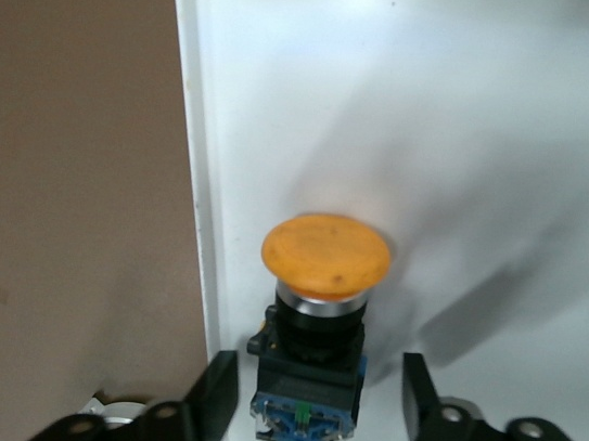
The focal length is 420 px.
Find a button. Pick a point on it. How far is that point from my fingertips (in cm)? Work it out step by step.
Where the fingertips would meet: at (322, 373), depth ≈ 16.4 cm
Button: at (322, 285), depth ≈ 12.0 cm
Ahead = object depth - fingertip depth = 12.0 - 16.4 = -4.4 cm
Right of the fingertips ≈ 0.3 cm
Down from the fingertips ≈ -4.1 cm
Distance = √(ahead² + right² + down²) = √((-4.4)² + 0.3² + (-4.1)²) = 6.0 cm
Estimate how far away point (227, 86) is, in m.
0.134
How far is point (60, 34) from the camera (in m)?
0.344
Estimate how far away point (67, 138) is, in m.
0.382
